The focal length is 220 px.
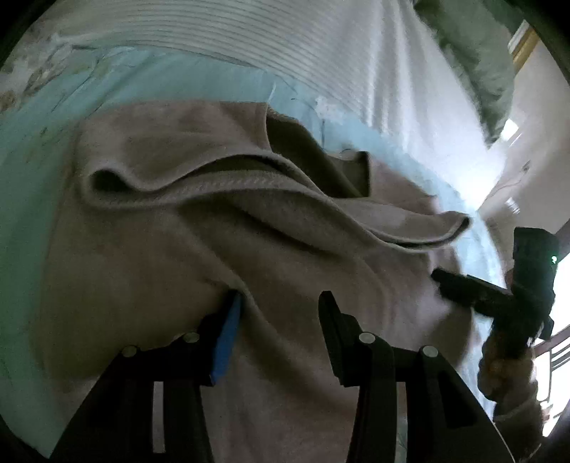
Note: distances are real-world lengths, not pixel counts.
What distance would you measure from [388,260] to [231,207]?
149 millimetres

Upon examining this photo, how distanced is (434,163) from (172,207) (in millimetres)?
585

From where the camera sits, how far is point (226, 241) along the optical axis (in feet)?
0.425

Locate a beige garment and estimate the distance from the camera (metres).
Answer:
(200, 221), 0.127 metres

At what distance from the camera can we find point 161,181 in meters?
0.102

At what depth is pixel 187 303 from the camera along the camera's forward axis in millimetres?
104

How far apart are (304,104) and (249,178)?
21.8 centimetres

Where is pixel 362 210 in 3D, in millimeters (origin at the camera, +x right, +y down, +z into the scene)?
(74, -26, 188)

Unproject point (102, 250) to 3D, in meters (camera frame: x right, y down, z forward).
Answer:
(-0.102, 0.006, 0.095)

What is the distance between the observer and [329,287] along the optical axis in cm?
14.8

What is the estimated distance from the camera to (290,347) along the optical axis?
0.376 ft

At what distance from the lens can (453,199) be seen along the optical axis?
0.443 m

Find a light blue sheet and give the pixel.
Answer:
[43, 185]

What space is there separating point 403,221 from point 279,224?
0.452 feet

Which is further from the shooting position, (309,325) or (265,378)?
(309,325)

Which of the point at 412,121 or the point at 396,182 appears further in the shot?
the point at 412,121

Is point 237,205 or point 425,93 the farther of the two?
point 425,93

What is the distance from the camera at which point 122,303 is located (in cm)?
8.9

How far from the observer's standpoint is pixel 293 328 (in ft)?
0.404
